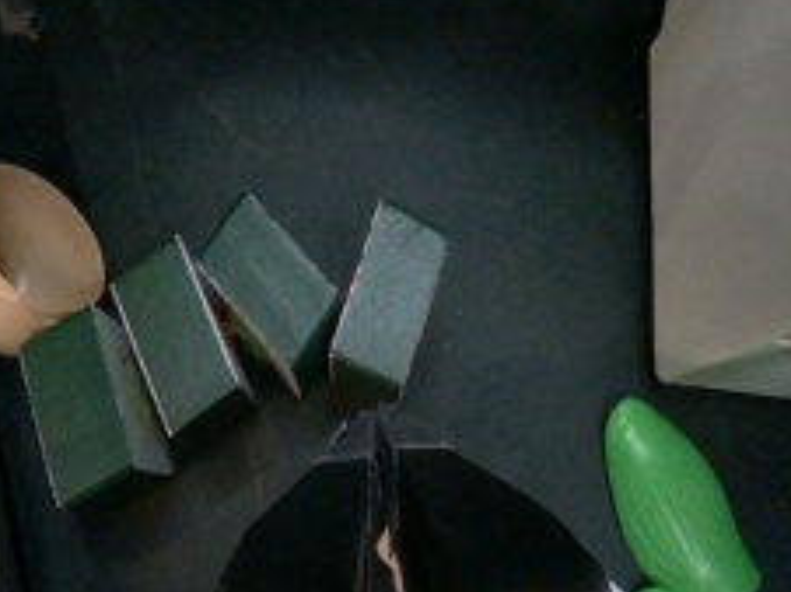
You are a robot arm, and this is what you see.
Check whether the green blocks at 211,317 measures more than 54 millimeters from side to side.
No
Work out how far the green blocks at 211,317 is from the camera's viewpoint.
146 millimeters
